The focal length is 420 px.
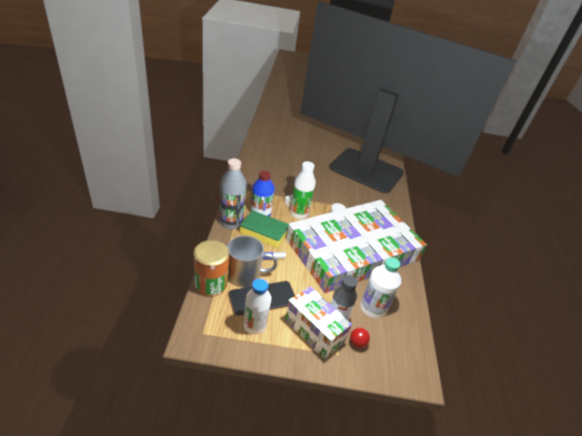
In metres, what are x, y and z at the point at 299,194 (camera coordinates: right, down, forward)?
(0.023, -0.062, 1.134)

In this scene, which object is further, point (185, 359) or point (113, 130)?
point (113, 130)

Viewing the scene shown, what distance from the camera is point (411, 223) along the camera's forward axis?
1237mm

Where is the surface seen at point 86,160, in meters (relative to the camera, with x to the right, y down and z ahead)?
(-1.073, -0.302, 2.216)

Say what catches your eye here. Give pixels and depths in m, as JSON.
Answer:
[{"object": "ball", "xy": [359, 337], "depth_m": 0.861}, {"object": "bottle", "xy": [381, 289], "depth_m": 0.893}]

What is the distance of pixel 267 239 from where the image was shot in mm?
1077

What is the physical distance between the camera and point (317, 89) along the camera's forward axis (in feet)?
4.471

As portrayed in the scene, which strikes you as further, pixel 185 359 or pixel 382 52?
pixel 382 52

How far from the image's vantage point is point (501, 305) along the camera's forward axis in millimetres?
2275

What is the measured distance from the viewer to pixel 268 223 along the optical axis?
3.630 ft

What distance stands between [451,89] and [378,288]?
611mm

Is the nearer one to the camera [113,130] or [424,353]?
[424,353]

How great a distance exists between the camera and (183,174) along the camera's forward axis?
278.9cm

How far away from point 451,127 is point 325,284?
0.600m

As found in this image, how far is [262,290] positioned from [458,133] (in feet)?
2.504

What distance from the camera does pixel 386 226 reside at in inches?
43.89

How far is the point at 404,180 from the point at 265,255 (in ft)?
2.192

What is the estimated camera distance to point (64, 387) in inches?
63.82
